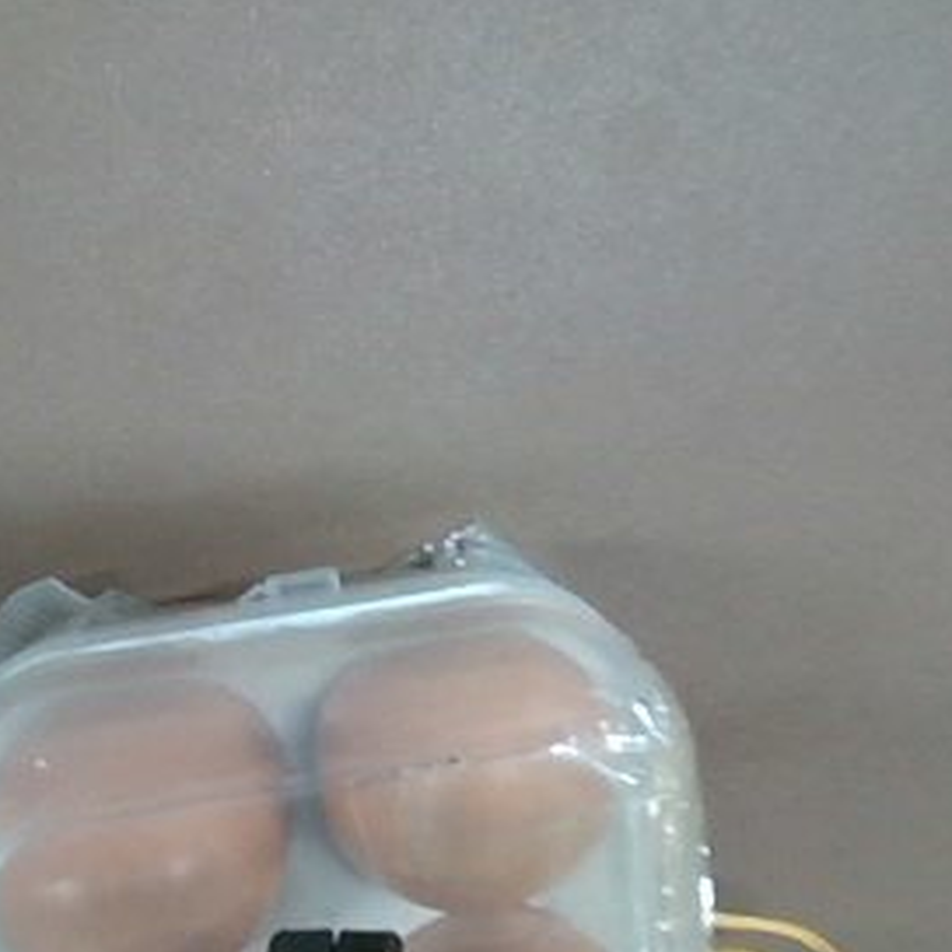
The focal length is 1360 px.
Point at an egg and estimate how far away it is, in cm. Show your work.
Position in the image: (467, 799)
Opposite edges: (450, 642), (481, 906)
Span in pixels = sqrt((481 - 450)^2 + (906 - 642)^2) = 266 px
True span: about 3.5 cm
Distance from the camera = focal length * true span / span in pixels = 1360 * 3.5 / 266 = 17.9 cm
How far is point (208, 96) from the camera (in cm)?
21.6
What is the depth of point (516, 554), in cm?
23.0
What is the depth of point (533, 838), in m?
0.176
